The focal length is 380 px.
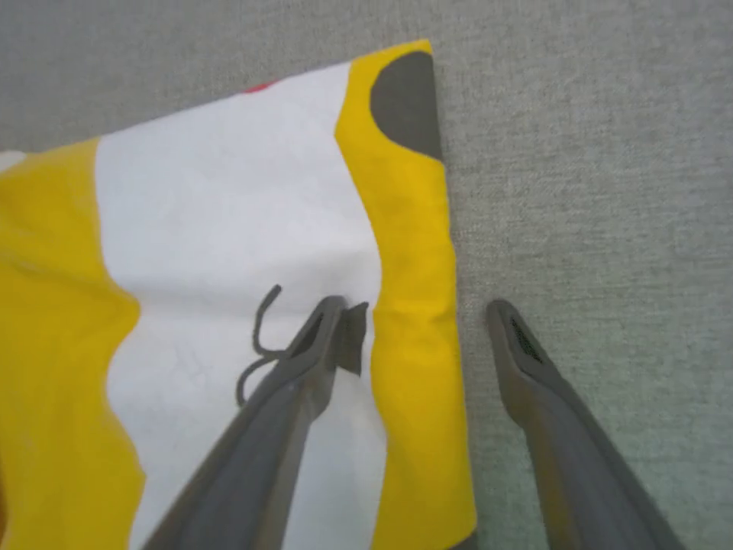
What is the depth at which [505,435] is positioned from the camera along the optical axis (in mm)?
92

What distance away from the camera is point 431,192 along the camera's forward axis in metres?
0.10

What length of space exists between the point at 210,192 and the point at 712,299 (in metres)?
0.14

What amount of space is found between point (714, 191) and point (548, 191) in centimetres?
3.6

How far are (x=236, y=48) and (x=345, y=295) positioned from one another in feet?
0.31

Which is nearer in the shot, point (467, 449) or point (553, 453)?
point (553, 453)

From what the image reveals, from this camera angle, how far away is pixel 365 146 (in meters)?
0.11

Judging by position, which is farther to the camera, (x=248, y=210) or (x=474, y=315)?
(x=248, y=210)

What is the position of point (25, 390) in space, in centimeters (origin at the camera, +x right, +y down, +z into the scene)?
(-12.7, 4.3, 14.8)

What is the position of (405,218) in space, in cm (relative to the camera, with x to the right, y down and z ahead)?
(1.1, -1.5, 10.1)

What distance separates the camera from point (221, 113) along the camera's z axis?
0.402 ft

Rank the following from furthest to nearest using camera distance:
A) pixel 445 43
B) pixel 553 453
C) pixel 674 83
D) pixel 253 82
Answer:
pixel 253 82 > pixel 445 43 > pixel 674 83 > pixel 553 453

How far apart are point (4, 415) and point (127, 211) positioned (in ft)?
0.33

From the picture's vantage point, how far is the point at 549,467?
6.3 centimetres

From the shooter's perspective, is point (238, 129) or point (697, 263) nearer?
point (697, 263)

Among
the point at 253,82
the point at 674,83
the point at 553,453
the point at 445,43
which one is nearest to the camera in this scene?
the point at 553,453

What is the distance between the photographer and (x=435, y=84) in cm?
10.4

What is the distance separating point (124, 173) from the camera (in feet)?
0.43

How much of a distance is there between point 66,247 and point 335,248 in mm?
99

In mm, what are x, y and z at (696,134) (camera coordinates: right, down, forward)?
(77, -33, 80)

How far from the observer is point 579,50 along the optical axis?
0.09m

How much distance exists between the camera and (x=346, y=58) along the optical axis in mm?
116

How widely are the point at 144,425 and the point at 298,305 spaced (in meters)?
0.06
